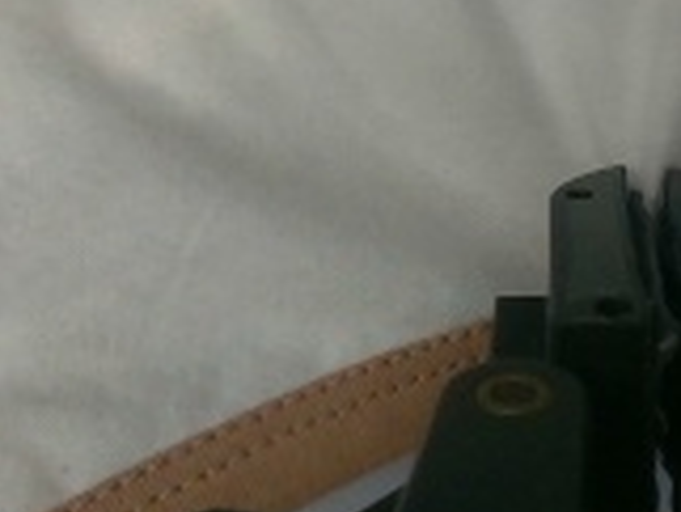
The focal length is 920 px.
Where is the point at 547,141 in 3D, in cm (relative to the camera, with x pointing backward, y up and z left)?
(-13.5, 1.7, -3.1)

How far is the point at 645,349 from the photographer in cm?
7.6

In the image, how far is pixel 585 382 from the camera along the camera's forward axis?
0.253 ft

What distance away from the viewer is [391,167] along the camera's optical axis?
142mm

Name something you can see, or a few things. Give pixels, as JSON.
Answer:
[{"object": "strap", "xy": [145, 509]}, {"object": "cloth", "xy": [183, 14]}]

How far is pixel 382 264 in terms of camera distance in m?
0.14

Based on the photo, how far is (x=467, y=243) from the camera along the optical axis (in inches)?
5.46

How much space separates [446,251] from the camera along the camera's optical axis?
140mm

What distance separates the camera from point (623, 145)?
127 mm

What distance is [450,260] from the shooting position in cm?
14.0

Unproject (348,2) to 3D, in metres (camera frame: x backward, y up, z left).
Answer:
(-0.146, 0.040, -0.002)
